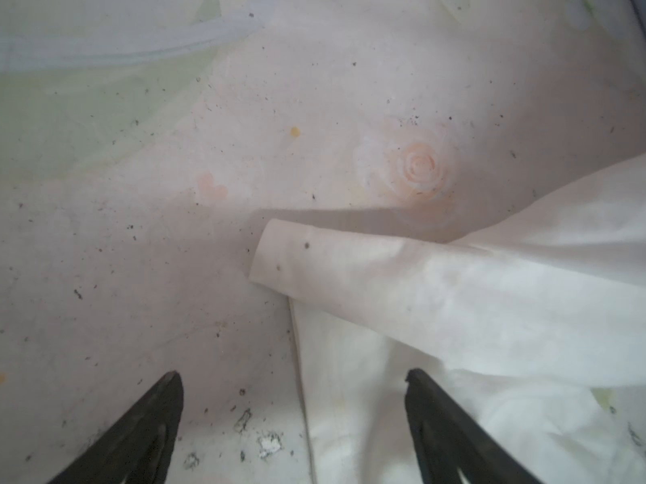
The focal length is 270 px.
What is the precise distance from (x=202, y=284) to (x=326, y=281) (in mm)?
59

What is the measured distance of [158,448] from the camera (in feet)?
0.250

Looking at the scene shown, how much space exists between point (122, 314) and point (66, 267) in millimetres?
31

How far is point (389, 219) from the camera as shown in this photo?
0.553 ft

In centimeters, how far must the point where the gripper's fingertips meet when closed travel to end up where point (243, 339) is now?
4.3

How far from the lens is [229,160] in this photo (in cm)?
14.2

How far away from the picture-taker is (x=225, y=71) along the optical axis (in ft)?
0.496

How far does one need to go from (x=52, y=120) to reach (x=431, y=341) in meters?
0.195

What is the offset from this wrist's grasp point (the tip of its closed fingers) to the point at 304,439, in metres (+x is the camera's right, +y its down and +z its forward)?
(0.001, 0.038, 0.034)

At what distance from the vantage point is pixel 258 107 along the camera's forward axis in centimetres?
15.4

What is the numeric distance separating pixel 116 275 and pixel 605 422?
283 millimetres

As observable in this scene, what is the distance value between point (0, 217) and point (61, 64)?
0.077 meters

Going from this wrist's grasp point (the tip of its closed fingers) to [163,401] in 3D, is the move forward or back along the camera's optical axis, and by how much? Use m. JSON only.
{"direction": "back", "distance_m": 0.019}

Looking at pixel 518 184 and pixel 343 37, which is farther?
pixel 518 184

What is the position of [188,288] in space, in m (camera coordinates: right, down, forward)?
(-0.064, 0.020, 0.123)

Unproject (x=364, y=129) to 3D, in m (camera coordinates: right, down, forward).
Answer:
(0.026, -0.068, 0.176)

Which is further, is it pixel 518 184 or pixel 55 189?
pixel 518 184

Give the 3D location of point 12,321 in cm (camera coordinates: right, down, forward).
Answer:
(-12.5, 3.0, 9.8)

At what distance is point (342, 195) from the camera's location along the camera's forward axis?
0.161m

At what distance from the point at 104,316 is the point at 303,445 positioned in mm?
105

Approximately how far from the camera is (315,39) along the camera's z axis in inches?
7.02

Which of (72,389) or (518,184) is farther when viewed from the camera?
(518,184)

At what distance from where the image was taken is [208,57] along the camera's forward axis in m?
0.149

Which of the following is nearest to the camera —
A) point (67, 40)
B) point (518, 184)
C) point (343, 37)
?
point (67, 40)

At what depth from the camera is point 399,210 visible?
173 mm

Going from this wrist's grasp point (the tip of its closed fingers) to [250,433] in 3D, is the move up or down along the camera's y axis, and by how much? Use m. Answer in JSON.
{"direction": "down", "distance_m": 0.032}

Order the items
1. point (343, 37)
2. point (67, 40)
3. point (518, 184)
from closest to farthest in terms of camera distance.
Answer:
1. point (67, 40)
2. point (343, 37)
3. point (518, 184)
